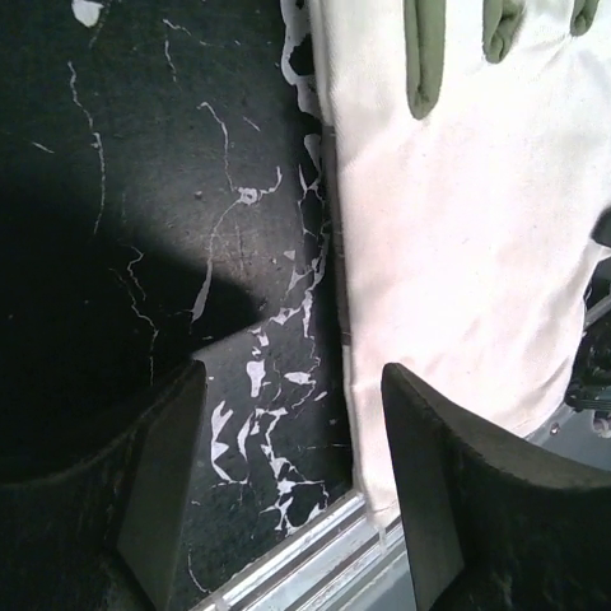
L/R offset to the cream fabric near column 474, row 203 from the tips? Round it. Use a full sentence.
Laterally, the cream fabric near column 474, row 203 lies away from the gripper tips by 7cm right.

